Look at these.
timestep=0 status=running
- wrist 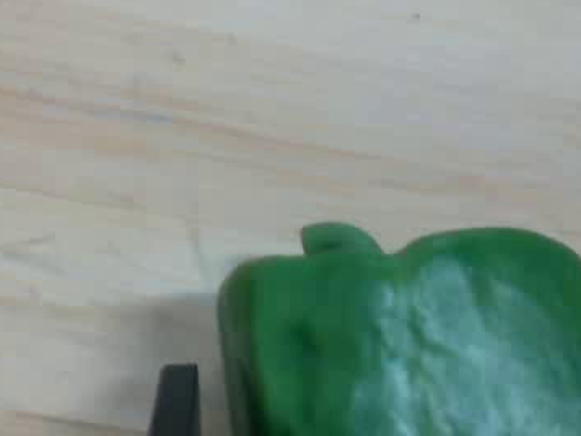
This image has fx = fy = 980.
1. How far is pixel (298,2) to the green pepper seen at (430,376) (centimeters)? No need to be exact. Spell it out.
Twelve centimetres.
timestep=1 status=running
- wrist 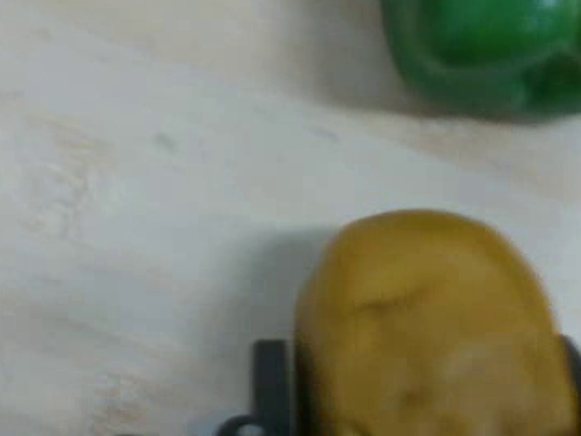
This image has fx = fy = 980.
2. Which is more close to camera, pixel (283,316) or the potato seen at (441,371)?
The potato seen at (441,371).
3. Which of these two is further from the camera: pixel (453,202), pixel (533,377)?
Pixel (453,202).
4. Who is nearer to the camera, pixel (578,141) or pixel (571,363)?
Pixel (571,363).
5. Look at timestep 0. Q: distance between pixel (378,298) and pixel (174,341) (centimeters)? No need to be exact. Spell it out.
Six centimetres.
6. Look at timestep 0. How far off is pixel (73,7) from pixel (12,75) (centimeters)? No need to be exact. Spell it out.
Two centimetres.
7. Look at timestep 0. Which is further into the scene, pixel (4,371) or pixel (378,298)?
Pixel (4,371).
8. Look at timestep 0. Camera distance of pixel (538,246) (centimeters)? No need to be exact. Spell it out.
Eighteen centimetres.
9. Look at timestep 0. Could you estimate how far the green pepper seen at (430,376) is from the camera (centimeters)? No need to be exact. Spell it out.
Sixteen centimetres.
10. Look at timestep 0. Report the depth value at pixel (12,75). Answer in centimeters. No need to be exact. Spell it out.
Twenty-two centimetres.
